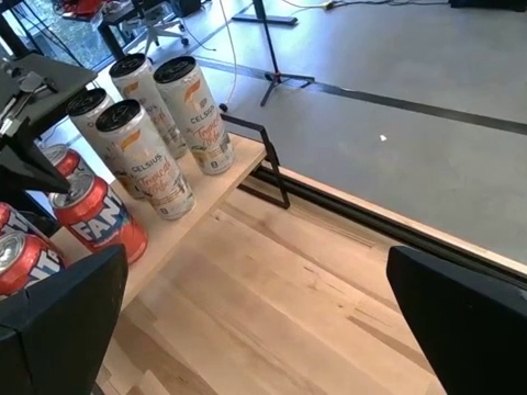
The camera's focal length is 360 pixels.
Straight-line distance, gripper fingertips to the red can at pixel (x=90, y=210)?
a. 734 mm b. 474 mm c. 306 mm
c

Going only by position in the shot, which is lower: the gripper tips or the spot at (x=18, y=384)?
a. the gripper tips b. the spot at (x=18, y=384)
b

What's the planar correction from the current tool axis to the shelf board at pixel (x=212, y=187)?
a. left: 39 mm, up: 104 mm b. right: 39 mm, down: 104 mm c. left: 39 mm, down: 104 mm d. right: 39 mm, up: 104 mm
c

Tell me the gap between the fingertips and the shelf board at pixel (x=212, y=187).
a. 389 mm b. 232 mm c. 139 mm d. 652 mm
a

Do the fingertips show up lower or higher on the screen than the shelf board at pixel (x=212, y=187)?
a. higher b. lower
b

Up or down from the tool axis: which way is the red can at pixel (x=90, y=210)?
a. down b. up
a

